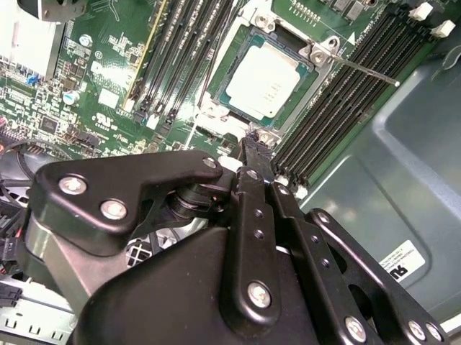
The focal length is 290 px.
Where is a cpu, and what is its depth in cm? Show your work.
Location: (266, 78)
Edge pixels: (244, 112), (281, 52)
Size in pixels = √((281 - 244)² + (112 - 52)²) = 70 px
Physical size ≈ 4.9 cm
Distance from the camera = focal length × physical size / size in pixels = 290 × 4.9 / 70 = 20.3 cm
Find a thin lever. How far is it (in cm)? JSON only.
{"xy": [364, 70], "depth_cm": 15.8}
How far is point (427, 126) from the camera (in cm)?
18.1
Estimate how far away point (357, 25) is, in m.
0.189
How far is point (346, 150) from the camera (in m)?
0.237
